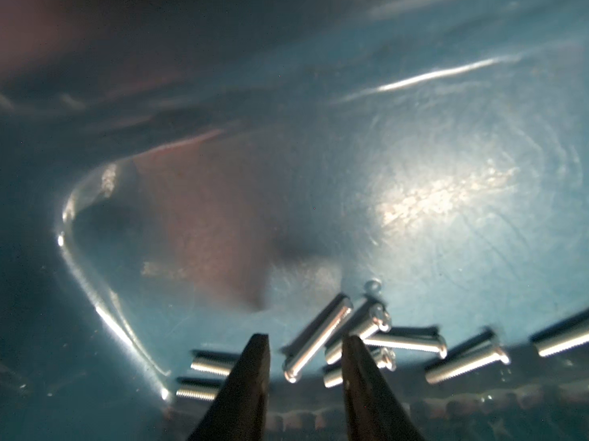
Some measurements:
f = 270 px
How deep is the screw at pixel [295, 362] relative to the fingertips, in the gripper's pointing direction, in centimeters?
It's 1.3 cm.
